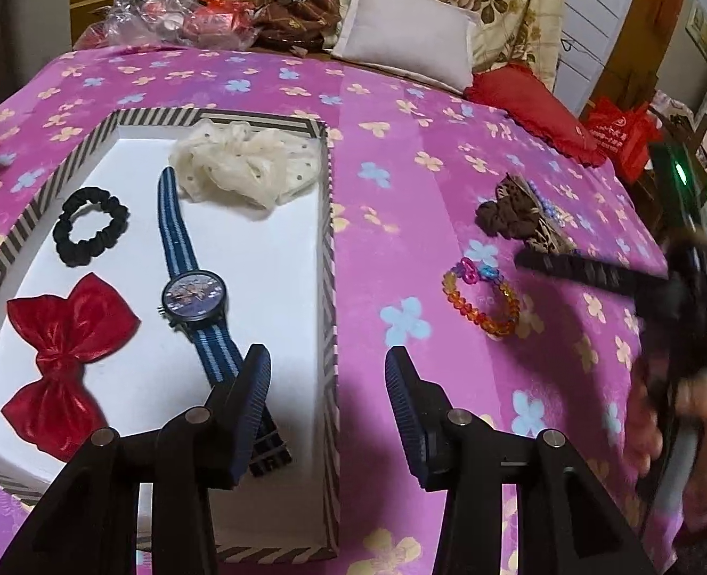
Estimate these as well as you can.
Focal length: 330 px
Can you tell how far the black scrunchie at 90,225 is from the camera? Round it. Use a full sentence.
Answer: The black scrunchie at 90,225 has a depth from the camera of 19 centimeters.
Estimate depth: the cream scrunchie at 244,166. Round it. Use a full sentence.
Answer: The range from the camera to the cream scrunchie at 244,166 is 22 centimeters.
Say the depth of the pink flowered bedspread at 383,89. Round it. Use a full sentence.
Answer: Looking through the camera, the pink flowered bedspread at 383,89 is about 51 centimeters away.
Which has the lower depth value, the red bow at 64,350 or the brown scrunchie at 505,216? Use a full sentence.
Answer: Checking the red bow at 64,350 against the brown scrunchie at 505,216, the one with less depth is the red bow.
distance camera the blue striped watch at 194,296
Round it. Use a full sentence.
Answer: In camera coordinates, the blue striped watch at 194,296 has a depth of 17 centimeters.
In terms of distance from the camera, does the point at 363,292 exceed the point at 181,469? Write 1 for yes and 0 for no.
Answer: 1
Estimate the distance from the camera to the point at 50,283. Round it. Use a full sentence.
Answer: The photo places the point at 50,283 at a depth of 15 centimeters.
What's the camera depth reading for the point at 340,217? Round it. Use a full sentence.
Answer: The depth at the point at 340,217 is 27 centimeters.
